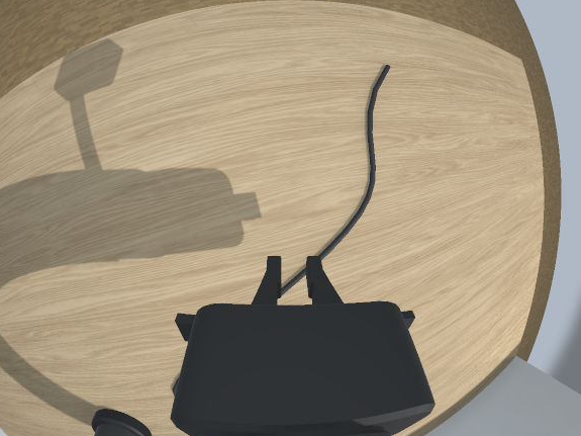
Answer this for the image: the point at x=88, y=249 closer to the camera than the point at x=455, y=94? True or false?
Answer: True
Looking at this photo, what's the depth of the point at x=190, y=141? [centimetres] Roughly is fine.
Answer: 19
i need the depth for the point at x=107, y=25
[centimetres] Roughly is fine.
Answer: 77
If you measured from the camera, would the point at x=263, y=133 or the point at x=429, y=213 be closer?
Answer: point at x=263, y=133
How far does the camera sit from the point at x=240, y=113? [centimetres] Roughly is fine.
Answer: 20
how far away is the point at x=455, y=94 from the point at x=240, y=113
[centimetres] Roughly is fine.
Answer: 29
